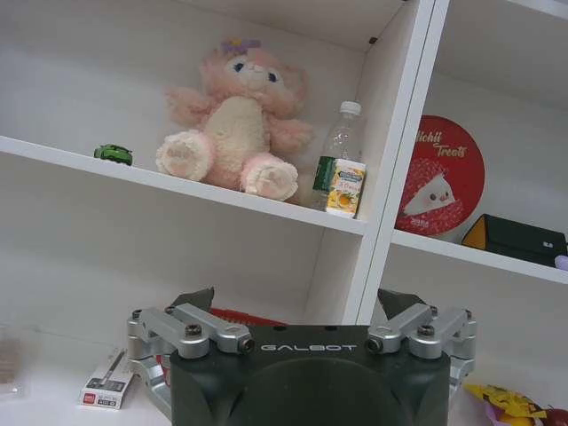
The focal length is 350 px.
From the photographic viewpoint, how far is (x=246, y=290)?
69.1 centimetres

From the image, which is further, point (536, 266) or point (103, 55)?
point (103, 55)

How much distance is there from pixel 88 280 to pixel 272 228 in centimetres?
36.9

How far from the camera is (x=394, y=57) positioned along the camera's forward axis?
49.9cm

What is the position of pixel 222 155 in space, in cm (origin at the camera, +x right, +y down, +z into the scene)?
(-8.9, -9.2, 53.4)

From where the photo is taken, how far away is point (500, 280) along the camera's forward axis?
73.2 cm

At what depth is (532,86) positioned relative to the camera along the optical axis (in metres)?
0.651

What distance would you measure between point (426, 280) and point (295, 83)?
1.551ft

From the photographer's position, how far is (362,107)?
2.002 ft

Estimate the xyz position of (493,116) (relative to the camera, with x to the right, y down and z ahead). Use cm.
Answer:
(43.9, -20.3, 70.6)

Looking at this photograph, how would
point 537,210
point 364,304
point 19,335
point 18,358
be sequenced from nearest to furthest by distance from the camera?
point 364,304, point 18,358, point 19,335, point 537,210

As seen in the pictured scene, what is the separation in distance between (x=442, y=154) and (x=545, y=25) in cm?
22.5

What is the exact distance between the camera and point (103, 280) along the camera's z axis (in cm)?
66.6

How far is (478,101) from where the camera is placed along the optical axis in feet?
2.302

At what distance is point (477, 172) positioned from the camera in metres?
0.632

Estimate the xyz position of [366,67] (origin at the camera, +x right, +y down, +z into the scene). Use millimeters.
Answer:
(162, -278, 646)

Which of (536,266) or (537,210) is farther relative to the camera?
(537,210)

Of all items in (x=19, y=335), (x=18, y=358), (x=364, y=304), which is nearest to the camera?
(x=364, y=304)

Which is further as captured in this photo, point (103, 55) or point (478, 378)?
point (478, 378)

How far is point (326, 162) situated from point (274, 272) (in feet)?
0.857

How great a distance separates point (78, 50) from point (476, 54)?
714mm

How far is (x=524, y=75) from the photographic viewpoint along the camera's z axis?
618 millimetres

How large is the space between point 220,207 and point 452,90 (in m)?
0.521
